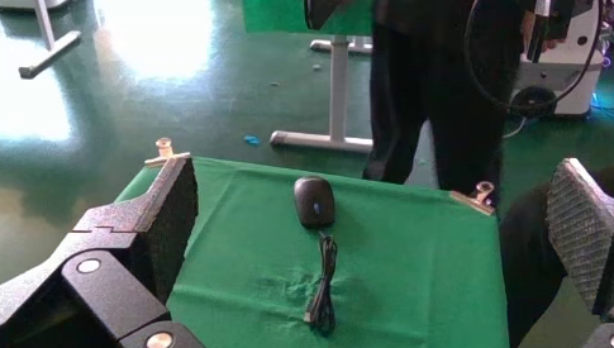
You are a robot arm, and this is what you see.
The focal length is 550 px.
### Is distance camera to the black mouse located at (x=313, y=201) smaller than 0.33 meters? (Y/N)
N

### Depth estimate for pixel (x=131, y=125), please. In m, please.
Close to 2.36 meters.

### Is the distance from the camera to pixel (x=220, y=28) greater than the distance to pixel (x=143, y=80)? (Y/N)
Y

